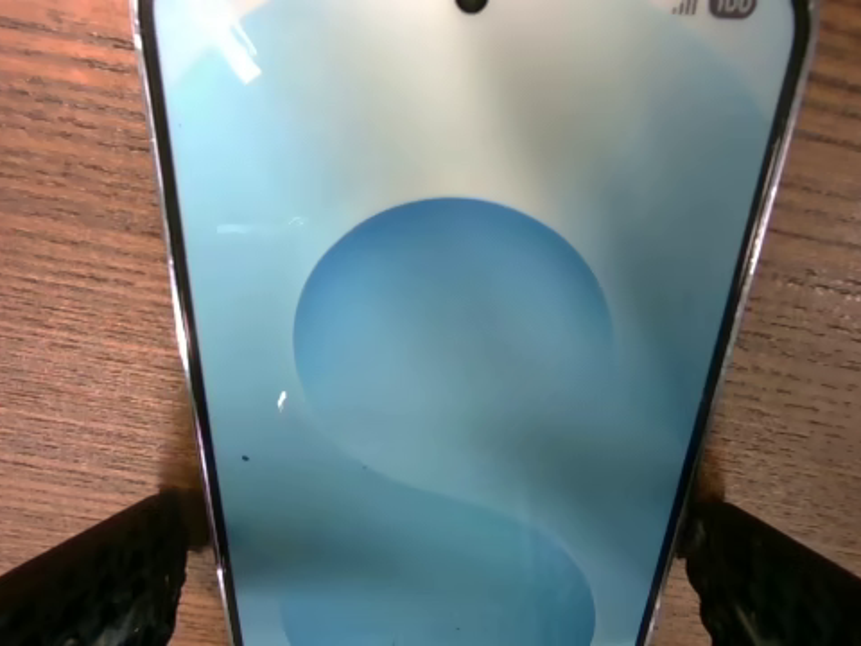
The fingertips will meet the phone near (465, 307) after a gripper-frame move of 0.1 inches right, 1.6 inches up and 0.1 inches back.
